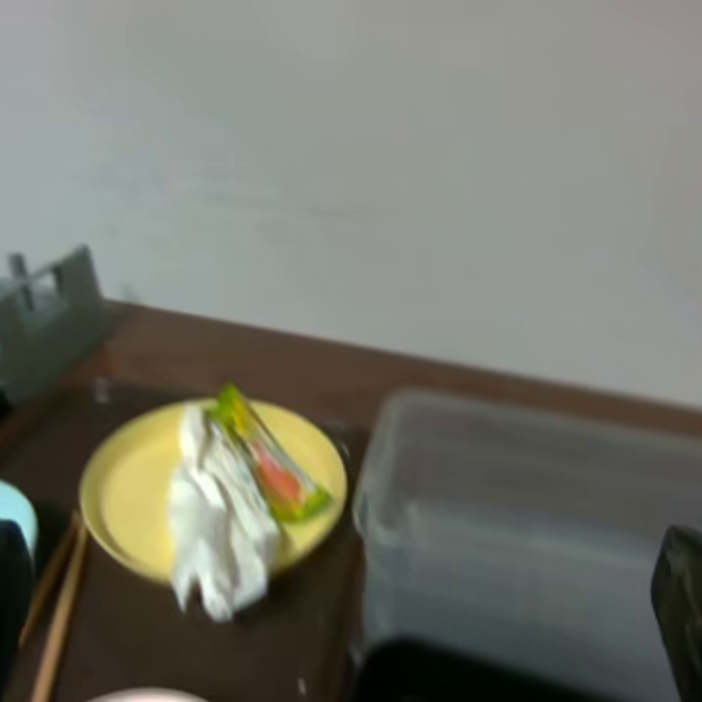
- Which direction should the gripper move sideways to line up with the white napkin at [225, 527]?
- Left.
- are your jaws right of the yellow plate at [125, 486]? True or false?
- True.
